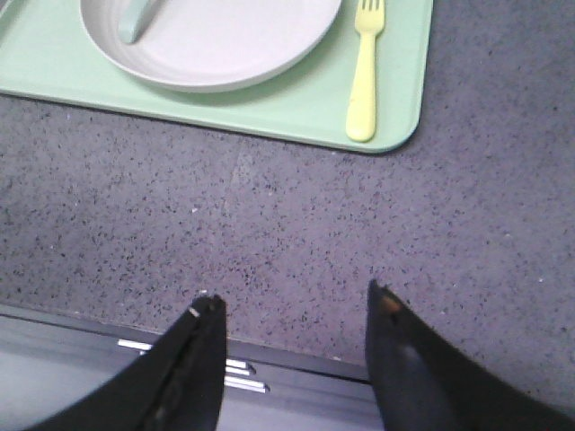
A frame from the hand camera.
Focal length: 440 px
Between point (182, 335) and point (234, 160), which is nearer the lens? Answer in a sentence.
Between point (234, 160) and point (182, 335), the one more in the foreground is point (182, 335).
how far past point (255, 329) is point (440, 117), depth-wise
(Unit: cm) Answer in a sentence.
How much farther point (440, 117) is than point (255, 329) from the camera: 6.7cm.
Estimate the true distance between point (255, 329) and point (182, 335). (Unit: cm) Answer in a sentence.
A string stretched from point (255, 329) to point (182, 335) would measure 19.9cm.
how much farther is point (114, 49) compared to point (105, 213)
(Unit: cm) Answer in a sentence.
How much farther point (114, 49) is than point (105, 213) from the camera: 5.6cm.
Taking depth into account, what's the distance between point (114, 49) and point (234, 160)? (Unit: cm) Answer in a sentence.
The distance from point (114, 49) to point (234, 160) is 15.1cm.
Compute the depth of point (68, 74) in camera coordinates. (Unit: cm) Answer in a sentence.
From the look of it, point (68, 74) is 38.4cm from the camera.
Say how far point (105, 213) is from point (440, 117). (Unit: cm) Answer in a sentence.
The real-world distance between point (105, 213) and point (440, 117) is approximately 26.5cm.
